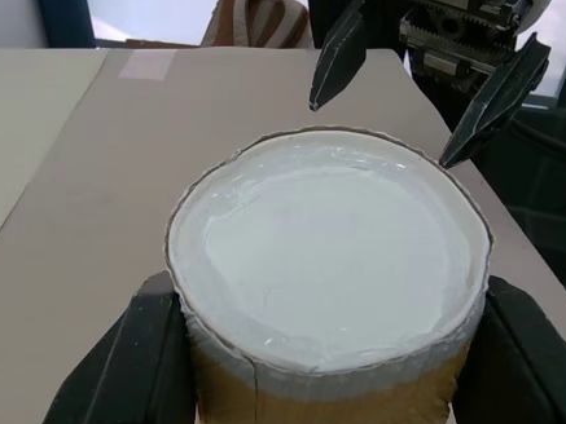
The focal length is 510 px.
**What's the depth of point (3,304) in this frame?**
About 0.303 meters from the camera.

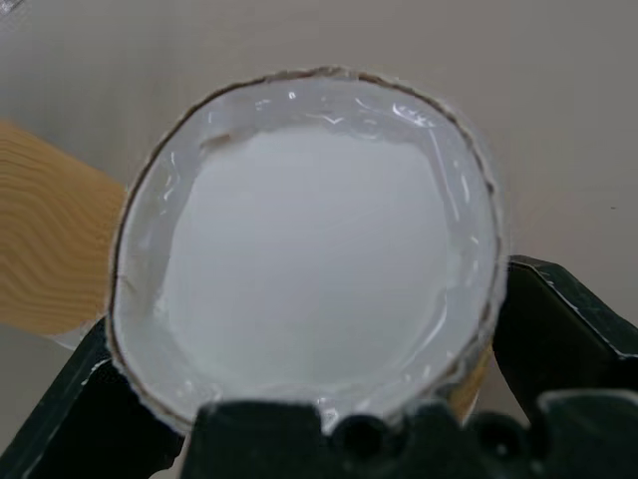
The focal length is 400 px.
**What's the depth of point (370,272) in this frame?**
About 0.067 meters from the camera.

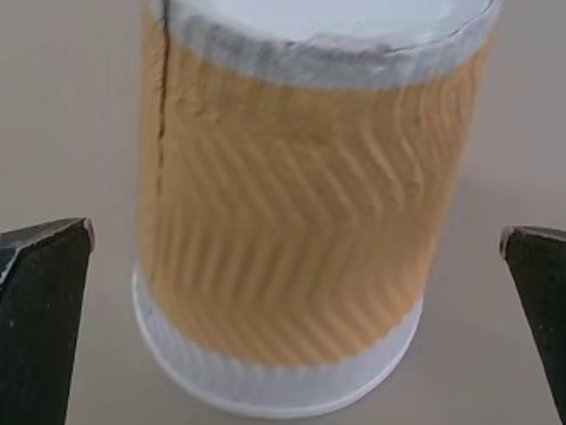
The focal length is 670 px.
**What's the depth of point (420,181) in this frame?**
About 0.115 meters from the camera.

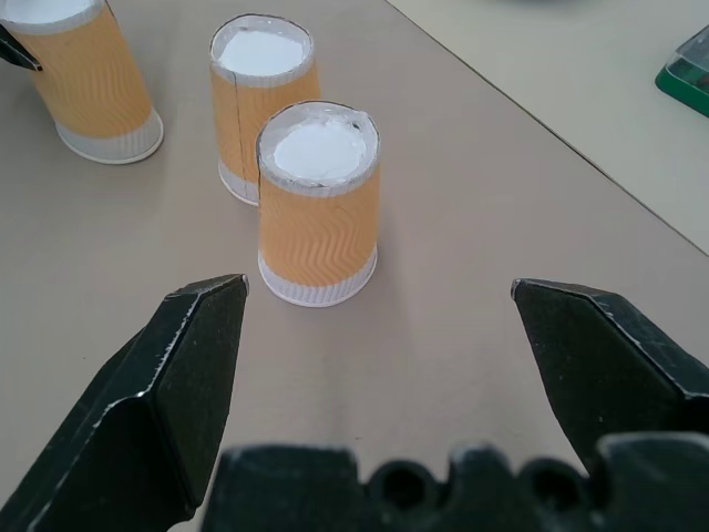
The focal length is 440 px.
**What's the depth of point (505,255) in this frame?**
About 0.264 meters from the camera.

